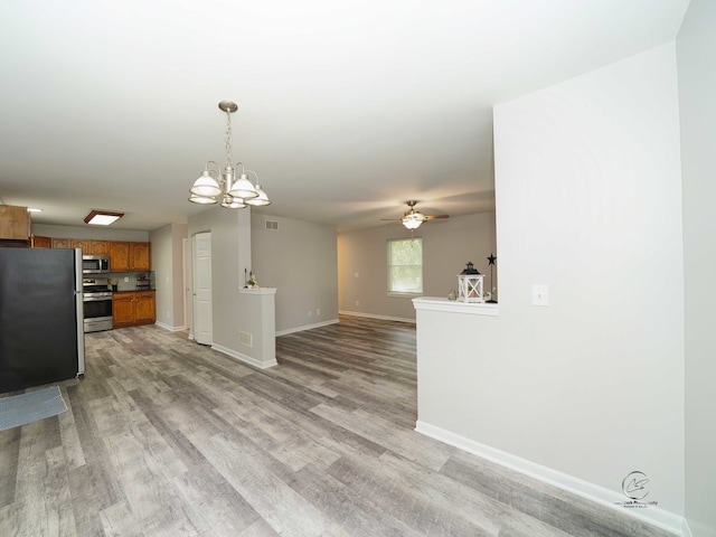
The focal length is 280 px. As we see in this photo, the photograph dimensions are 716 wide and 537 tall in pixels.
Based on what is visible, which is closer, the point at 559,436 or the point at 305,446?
the point at 559,436

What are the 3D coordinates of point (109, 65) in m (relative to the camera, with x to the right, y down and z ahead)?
(-1.36, -1.11, 1.51)

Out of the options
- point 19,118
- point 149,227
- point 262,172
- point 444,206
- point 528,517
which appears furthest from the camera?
point 149,227

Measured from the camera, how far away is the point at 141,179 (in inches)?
132

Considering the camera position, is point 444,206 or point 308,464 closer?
point 308,464

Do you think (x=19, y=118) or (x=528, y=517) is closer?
(x=528, y=517)

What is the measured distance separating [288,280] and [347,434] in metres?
4.38

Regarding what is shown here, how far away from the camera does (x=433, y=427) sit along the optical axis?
232 centimetres

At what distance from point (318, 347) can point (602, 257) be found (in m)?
4.33

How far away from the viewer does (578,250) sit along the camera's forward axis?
1.72 m

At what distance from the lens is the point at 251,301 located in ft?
13.9

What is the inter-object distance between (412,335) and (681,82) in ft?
16.5

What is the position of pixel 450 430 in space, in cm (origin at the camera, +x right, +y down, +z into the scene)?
(75, 131, 224)

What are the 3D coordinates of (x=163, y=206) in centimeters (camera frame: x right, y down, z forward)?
(-331, -106, 471)

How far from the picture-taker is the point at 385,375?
366 cm

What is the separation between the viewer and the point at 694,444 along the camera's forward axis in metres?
1.36

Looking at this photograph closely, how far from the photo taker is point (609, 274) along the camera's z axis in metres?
1.64

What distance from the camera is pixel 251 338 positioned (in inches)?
167

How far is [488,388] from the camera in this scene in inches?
80.5

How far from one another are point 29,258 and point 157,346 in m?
2.39

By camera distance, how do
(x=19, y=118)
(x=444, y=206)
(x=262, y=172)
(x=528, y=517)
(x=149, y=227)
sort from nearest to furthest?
1. (x=528, y=517)
2. (x=19, y=118)
3. (x=262, y=172)
4. (x=444, y=206)
5. (x=149, y=227)

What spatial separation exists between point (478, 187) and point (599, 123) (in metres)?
2.48

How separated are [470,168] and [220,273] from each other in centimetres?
426
